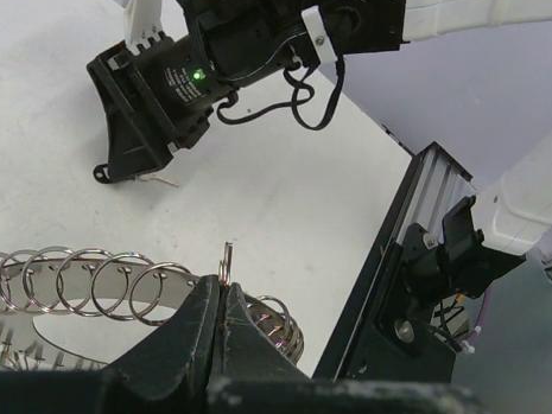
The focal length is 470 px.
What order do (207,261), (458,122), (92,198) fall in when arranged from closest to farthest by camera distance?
(92,198), (207,261), (458,122)

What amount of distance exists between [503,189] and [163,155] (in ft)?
1.119

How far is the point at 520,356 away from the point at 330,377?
34.5cm

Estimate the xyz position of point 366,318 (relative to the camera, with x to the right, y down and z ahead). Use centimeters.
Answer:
(10.6, 13.2, 55.4)

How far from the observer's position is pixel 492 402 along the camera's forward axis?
597 mm

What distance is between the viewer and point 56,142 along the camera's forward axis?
0.447 metres

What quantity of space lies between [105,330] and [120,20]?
0.397 m

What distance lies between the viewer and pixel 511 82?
726 mm

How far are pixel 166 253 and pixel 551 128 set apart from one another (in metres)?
0.619

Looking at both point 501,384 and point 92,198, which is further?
point 501,384

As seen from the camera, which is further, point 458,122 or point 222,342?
point 458,122

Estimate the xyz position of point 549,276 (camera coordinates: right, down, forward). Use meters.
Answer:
(0.465, 0.121, 0.828)

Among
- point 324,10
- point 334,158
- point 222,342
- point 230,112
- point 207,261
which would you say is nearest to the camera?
point 222,342

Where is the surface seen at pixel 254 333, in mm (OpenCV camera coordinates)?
(-5, 27, 97)

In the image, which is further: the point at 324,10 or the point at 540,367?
the point at 540,367

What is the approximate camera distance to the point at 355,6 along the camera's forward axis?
302mm

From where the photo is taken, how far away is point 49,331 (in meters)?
0.356

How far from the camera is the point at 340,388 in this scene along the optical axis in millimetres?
33

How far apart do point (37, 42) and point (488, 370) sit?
681 millimetres

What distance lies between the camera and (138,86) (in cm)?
36.0

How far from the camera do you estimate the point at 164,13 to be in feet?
2.085

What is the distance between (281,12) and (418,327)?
41.9cm

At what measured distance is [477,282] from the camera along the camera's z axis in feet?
1.752
